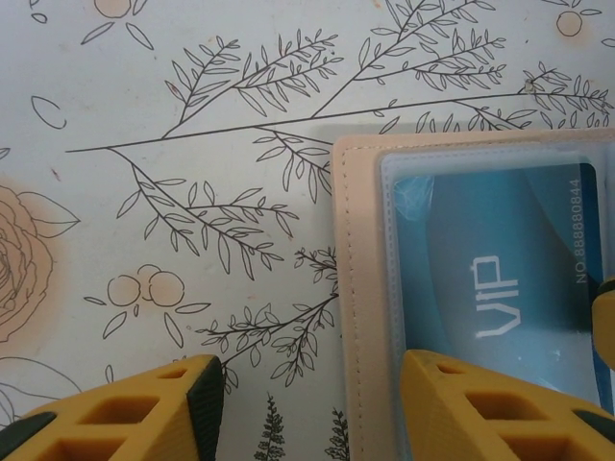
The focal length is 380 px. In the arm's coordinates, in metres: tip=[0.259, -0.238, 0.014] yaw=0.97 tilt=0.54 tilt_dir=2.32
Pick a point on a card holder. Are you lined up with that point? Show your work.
Card holder: at (357, 287)
Going straight down, the gripper lands at: (307, 363)
Offset right in the picture ≈ 0.014 m
Offset up in the picture ≈ 0.020 m
Picture right, in the arm's axes = (cos(yaw), sin(yaw)) = (cos(0.97), sin(0.97)) = (0.565, 0.825)
Picture up, in the arm's axes = (-sin(yaw), cos(yaw)) = (-0.825, 0.565)
Move = offset right · picture right + offset up · picture up = 0.014 · (0.565, 0.825) + 0.020 · (-0.825, 0.565) = (-0.009, 0.023) m
Goal = tip + move = (0.259, -0.238) + (-0.009, 0.023) = (0.250, -0.215) m
Length of the move = √((-0.009)² + 0.023²) = 0.025 m
Lined up (within 0.02 m)? 0.025 ≥ 0.02, so no
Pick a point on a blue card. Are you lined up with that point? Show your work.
Blue card: at (500, 258)
Going straight down, the gripper lands at: (307, 363)
Offset right in the picture ≈ 0.050 m
Offset up in the picture ≈ 0.027 m
Picture right, in the arm's axes = (cos(yaw), sin(yaw)) = (cos(0.97), sin(0.97)) = (0.565, 0.825)
Picture up, in the arm's axes = (-sin(yaw), cos(yaw)) = (-0.825, 0.565)
Move = offset right · picture right + offset up · picture up = 0.050 · (0.565, 0.825) + 0.027 · (-0.825, 0.565) = (0.006, 0.057) m
Goal = tip + move = (0.259, -0.238) + (0.006, 0.057) = (0.265, -0.181) m
Length of the move = √(0.006² + 0.057²) = 0.057 m
Lined up (within 0.02 m)? 0.057 ≥ 0.02, so no
